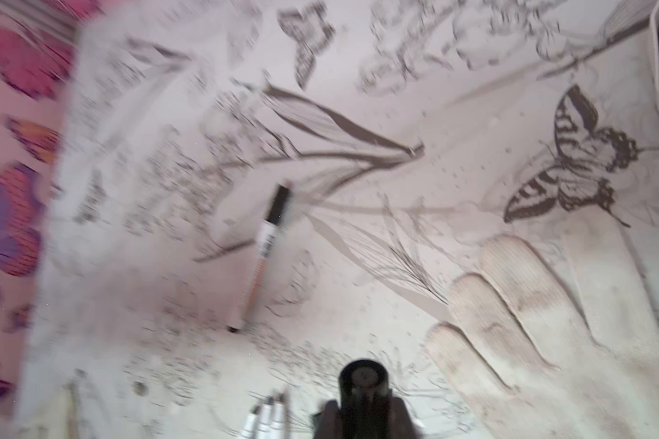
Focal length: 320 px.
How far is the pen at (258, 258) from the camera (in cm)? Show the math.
True size ~ 13.5 cm
Edges: (235, 332), (283, 185)
Size in pixels = sqrt((283 - 235)**2 + (332 - 185)**2) = 155 px
Distance = focal length * true size / size in pixels = 320 * 13.5 / 155 = 27.9 cm
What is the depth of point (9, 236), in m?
0.556
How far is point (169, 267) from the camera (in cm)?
37.7
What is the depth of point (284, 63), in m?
0.330
